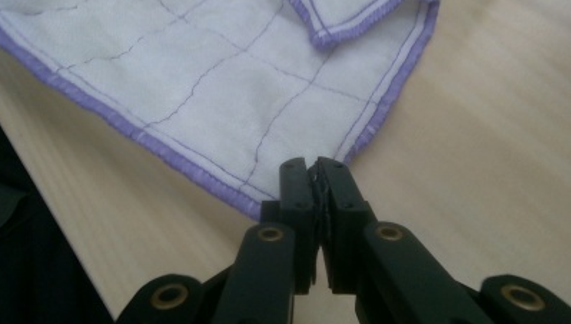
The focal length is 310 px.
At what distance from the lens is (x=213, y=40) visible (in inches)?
6.33

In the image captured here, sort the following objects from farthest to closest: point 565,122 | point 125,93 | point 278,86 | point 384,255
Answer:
1. point 565,122
2. point 278,86
3. point 125,93
4. point 384,255

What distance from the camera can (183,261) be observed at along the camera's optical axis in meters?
0.134

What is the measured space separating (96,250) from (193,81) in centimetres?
8.6

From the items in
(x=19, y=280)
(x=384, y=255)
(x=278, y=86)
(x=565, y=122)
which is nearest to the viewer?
(x=384, y=255)

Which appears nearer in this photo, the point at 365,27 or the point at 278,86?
the point at 278,86

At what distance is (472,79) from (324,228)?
0.488 ft

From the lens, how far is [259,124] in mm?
122

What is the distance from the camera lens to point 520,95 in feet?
0.555

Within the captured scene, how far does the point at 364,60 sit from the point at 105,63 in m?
0.122

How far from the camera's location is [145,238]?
13.8 centimetres

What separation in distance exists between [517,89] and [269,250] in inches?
7.08

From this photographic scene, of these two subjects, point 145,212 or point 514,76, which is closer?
point 145,212

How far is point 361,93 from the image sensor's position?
0.486 ft

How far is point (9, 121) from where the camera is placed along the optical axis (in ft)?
0.536

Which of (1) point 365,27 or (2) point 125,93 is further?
(1) point 365,27

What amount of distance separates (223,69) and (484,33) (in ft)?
0.520

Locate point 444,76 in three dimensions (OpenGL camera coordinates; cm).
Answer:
(8.9, 4.8, -17.4)

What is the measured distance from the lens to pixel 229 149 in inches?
4.28

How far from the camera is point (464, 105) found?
167 millimetres

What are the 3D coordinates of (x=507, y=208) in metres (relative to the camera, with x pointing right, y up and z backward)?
(0.102, -0.021, -0.144)

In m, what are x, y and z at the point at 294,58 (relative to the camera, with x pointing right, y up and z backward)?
(0.004, 0.052, -0.156)

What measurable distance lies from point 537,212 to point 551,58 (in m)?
0.098
